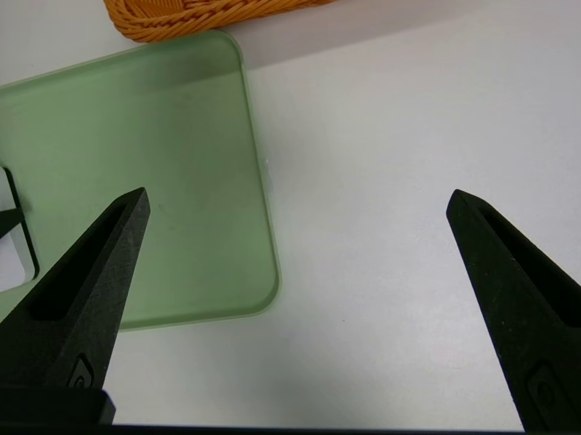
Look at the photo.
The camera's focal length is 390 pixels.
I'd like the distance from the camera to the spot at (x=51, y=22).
39.2 cm.
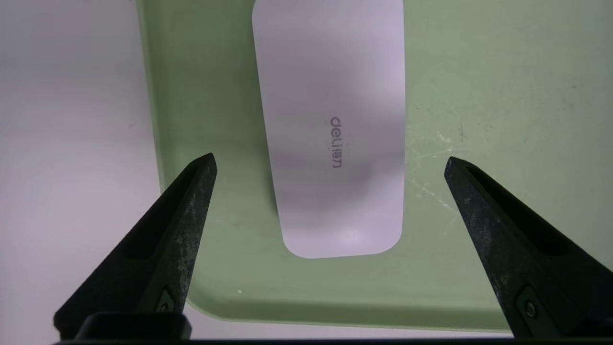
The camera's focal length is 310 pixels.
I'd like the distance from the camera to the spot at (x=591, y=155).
16.8 cm.
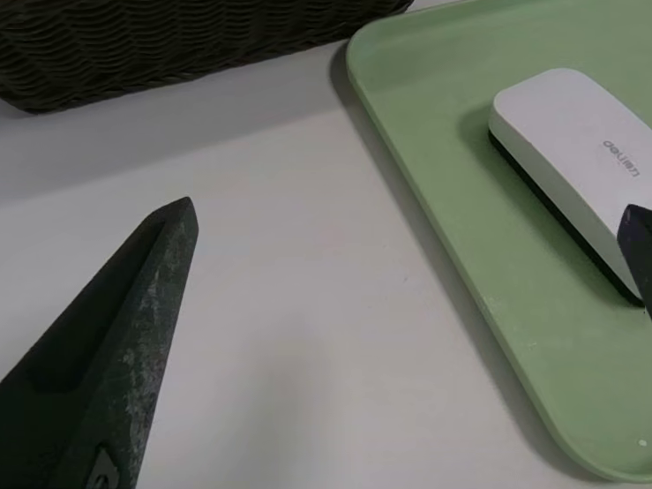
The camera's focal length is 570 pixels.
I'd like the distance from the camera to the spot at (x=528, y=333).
24.7 cm.
